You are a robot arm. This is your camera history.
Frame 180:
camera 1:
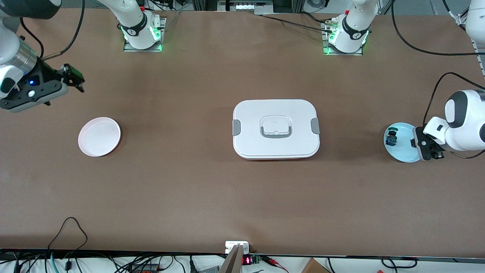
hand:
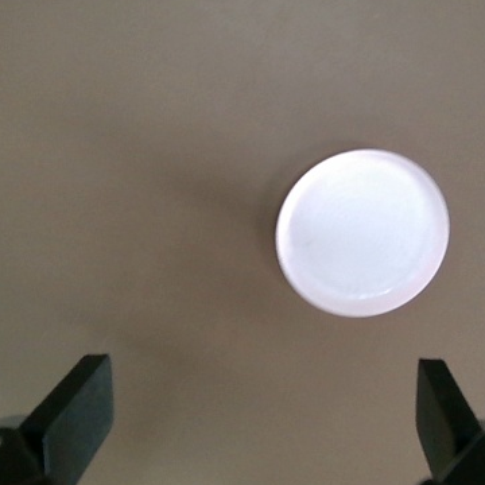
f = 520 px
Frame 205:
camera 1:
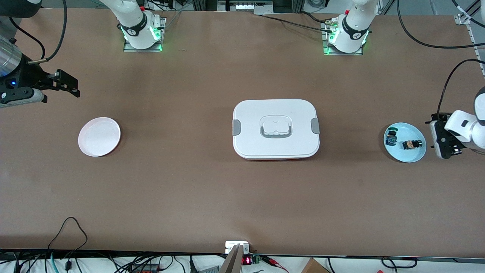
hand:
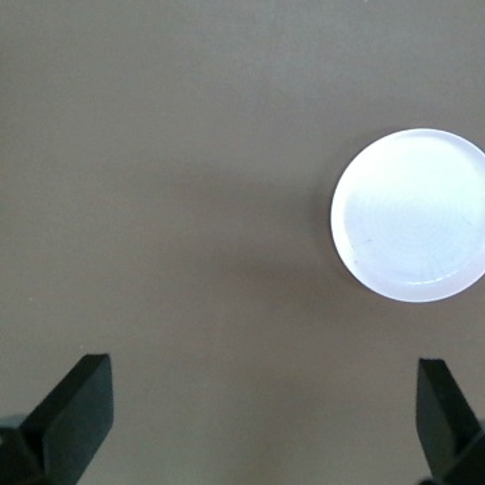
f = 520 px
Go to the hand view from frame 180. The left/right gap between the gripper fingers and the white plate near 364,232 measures 8 centimeters to the right.
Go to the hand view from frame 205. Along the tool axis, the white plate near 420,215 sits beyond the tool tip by 39 centimeters.
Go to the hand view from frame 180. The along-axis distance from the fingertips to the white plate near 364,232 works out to 40 centimeters.
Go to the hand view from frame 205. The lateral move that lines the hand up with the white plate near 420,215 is 14 centimeters to the right.
